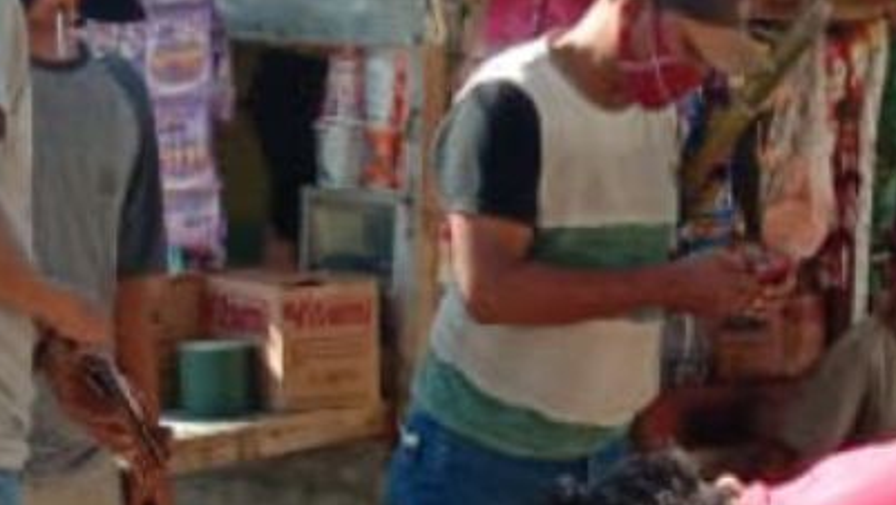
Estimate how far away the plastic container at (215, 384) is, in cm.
773.4
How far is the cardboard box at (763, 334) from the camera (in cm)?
766.8
